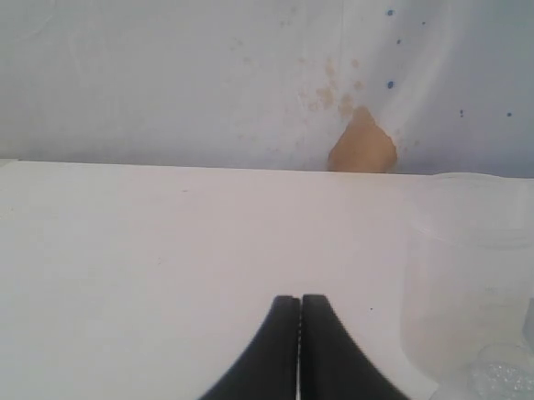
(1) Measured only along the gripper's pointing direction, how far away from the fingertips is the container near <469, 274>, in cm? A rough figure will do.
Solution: 16 cm
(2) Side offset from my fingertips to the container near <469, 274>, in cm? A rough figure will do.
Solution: right: 11 cm
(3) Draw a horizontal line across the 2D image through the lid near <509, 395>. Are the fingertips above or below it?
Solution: above
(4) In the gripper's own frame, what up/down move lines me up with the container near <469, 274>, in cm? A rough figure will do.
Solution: down: 8 cm
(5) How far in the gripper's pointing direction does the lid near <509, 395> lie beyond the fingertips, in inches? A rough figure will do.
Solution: 4 in
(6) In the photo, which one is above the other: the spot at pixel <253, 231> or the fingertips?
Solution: the spot at pixel <253, 231>
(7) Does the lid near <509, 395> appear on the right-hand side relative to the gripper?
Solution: yep
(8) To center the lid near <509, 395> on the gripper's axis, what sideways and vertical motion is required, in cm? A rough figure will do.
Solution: right: 13 cm, then down: 13 cm
